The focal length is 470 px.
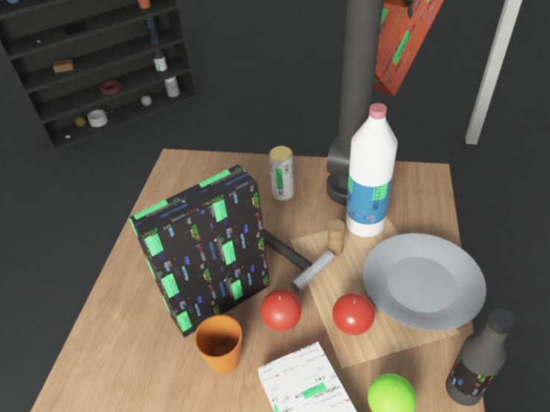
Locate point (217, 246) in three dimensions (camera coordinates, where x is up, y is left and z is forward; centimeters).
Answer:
(-7.0, 9.8, 79.7)

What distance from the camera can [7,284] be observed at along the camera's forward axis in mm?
1841

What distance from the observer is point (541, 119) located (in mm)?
2365

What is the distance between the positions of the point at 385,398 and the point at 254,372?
23.9cm

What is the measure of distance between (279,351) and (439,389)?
28.6 centimetres

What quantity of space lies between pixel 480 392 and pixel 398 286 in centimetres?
25.7

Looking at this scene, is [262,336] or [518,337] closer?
[262,336]

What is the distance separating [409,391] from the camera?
73.7 cm

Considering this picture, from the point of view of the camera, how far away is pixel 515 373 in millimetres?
1469

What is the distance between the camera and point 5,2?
2.05 metres

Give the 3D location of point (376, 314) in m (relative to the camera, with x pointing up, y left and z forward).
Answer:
(-0.212, -0.197, 0.907)

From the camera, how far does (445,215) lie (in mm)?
1078

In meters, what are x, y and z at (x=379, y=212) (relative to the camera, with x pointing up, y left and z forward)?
(-0.014, -0.224, 0.997)

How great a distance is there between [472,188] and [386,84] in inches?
40.98

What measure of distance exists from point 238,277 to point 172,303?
13.5cm

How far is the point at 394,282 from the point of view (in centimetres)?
95.2

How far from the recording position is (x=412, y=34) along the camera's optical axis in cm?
121.5

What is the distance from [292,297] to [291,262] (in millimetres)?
136

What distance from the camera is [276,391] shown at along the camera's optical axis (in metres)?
0.78
